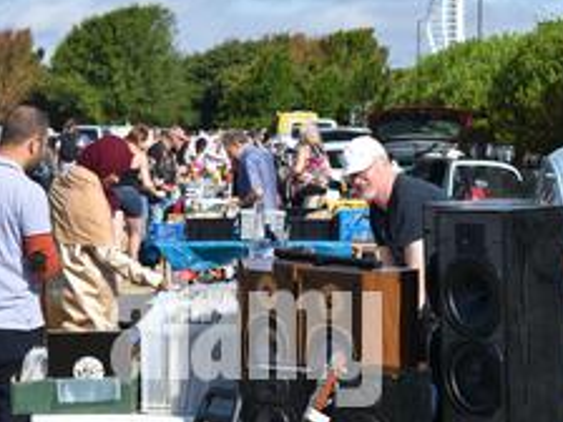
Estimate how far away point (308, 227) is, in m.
11.71
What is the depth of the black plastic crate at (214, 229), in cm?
1204.7
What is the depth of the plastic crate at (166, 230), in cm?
1268.0
